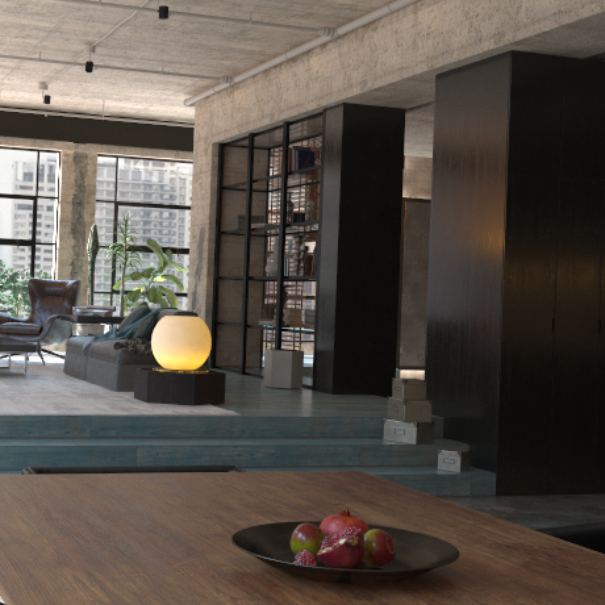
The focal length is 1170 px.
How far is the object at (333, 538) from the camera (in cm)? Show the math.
Endpoints: (290, 538), (364, 538)
Real size ≈ 14.3 cm
Size in the image = 364 − 290 = 74 px
Distance = focal length × real size / size in the image = 1170 × 14.3 / 74 = 226.1 cm
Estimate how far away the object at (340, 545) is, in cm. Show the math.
Endpoints: (317, 551), (364, 551)
Real size ≈ 8.8 cm
Size in the image = 364 − 317 = 47 px
Distance = focal length × real size / size in the image = 1170 × 8.8 / 47 = 219.1 cm
